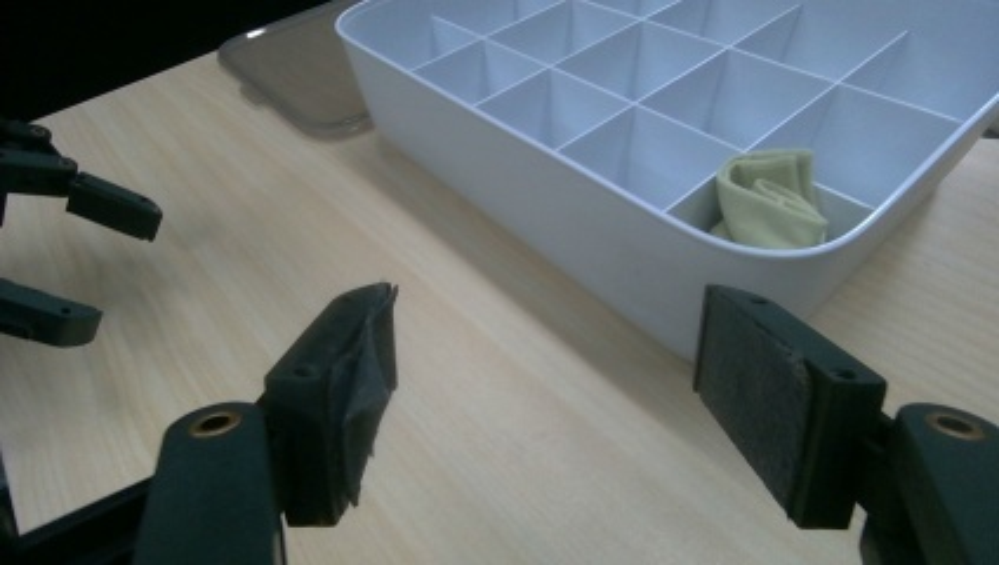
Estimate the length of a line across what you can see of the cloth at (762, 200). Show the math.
Physical size ≈ 3.9 cm
Endpoints: (719, 200), (816, 200)
Size in pixels = 816 − 719 = 97 px
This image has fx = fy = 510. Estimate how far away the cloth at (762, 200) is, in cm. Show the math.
Distance from the camera = focal length × physical size / size in pixels = 510 × 3.9 / 97 = 20.5 cm
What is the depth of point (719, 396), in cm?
9.3
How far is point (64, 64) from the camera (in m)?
0.51
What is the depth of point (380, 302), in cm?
9.1
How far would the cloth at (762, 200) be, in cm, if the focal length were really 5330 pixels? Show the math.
Distance from the camera = focal length × physical size / size in pixels = 5330 × 3.9 / 97 = 214.3 cm
